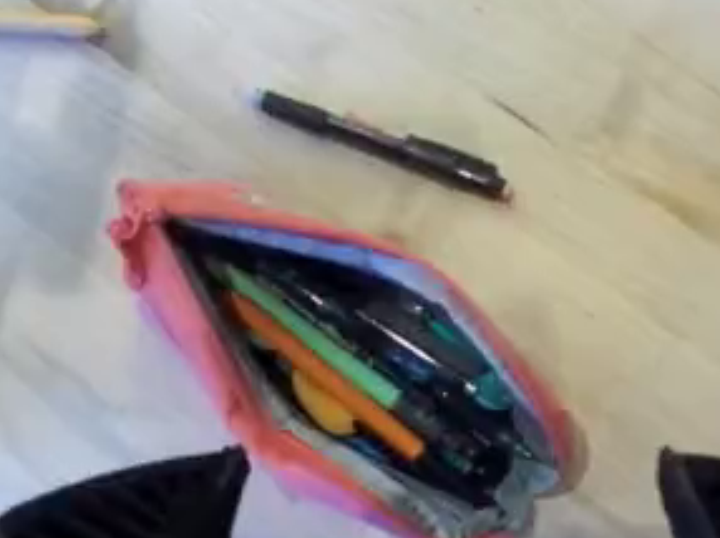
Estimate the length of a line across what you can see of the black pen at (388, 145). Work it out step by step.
True size ≈ 13.2 cm
Opposite edges: (254, 101), (508, 185)
Size in pixels = √((508 − 254)² + (185 − 101)²) = 268 px
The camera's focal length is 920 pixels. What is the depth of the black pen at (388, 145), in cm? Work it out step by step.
Distance from the camera = focal length × true size / size in pixels = 920 × 13.2 / 268 = 45.3 cm
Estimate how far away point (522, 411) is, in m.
0.372
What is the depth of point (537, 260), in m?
0.436
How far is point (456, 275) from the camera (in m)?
0.439
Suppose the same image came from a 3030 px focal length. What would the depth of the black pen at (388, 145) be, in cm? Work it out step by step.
Distance from the camera = focal length × true size / size in pixels = 3030 × 13.2 / 268 = 149.2 cm
